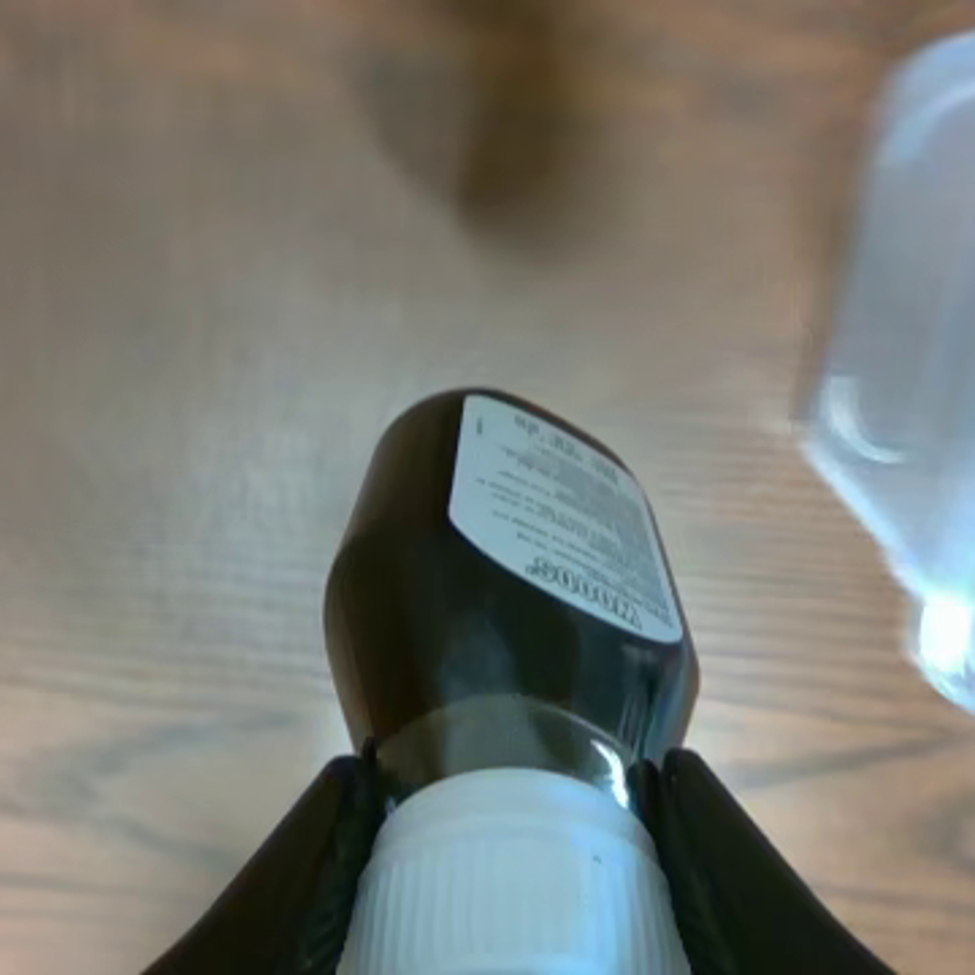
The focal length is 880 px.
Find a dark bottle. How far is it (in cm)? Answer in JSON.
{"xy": [513, 654], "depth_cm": 9.2}
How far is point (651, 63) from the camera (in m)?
0.21
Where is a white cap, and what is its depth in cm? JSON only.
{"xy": [513, 889], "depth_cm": 6.9}
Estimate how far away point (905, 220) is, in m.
0.23
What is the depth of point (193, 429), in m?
0.24
